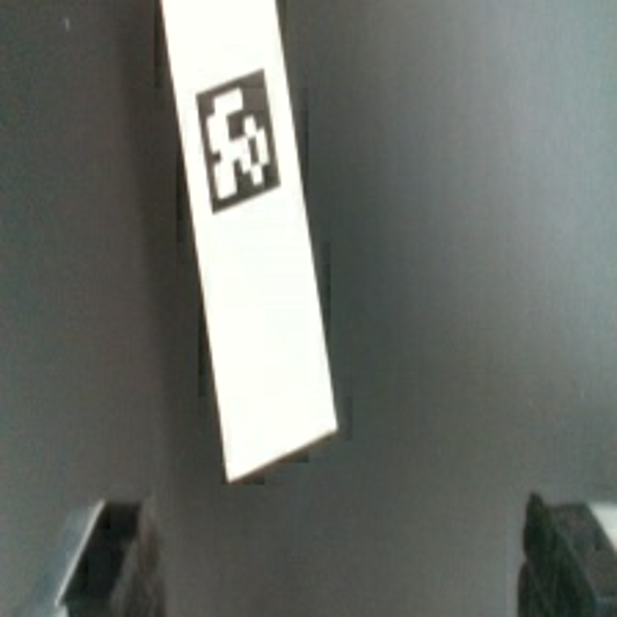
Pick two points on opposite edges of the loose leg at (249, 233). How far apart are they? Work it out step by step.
Physical size ≈ 3.1 cm
Edge pixels: (196, 241), (308, 226)
Size in pixels = √((308 − 196)² + (241 − 226)²) = 113 px
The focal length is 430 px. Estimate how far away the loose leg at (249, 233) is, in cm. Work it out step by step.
Distance = focal length × physical size / size in pixels = 430 × 3.1 / 113 = 11.8 cm
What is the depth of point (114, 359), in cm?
14.6
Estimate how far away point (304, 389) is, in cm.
11.8
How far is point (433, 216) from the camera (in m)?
0.154
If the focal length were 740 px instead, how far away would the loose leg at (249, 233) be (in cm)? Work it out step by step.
Distance = focal length × physical size / size in pixels = 740 × 3.1 / 113 = 20.3 cm
